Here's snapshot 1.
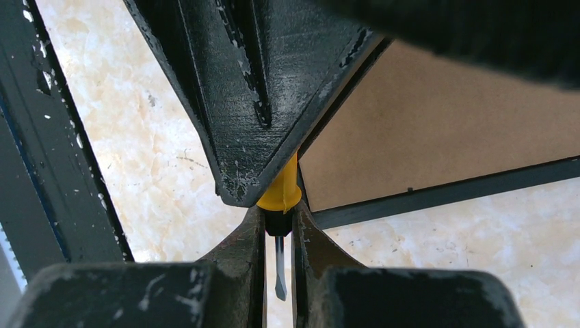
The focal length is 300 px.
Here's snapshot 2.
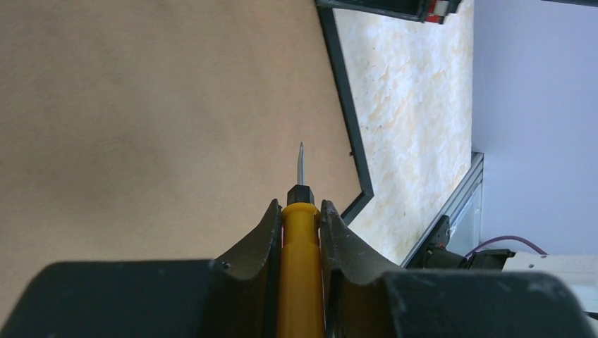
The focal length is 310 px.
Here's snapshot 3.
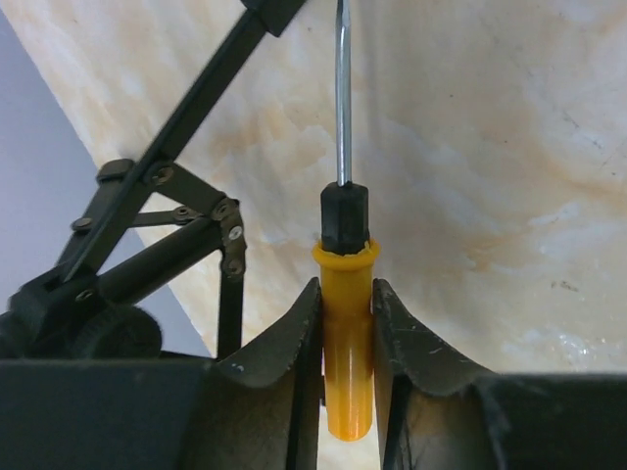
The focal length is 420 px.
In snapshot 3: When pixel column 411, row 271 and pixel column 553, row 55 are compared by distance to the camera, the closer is pixel column 553, row 55.
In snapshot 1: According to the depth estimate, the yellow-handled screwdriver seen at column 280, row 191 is 4.5 inches from the camera.
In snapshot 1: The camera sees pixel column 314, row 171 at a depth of 10.5 inches.
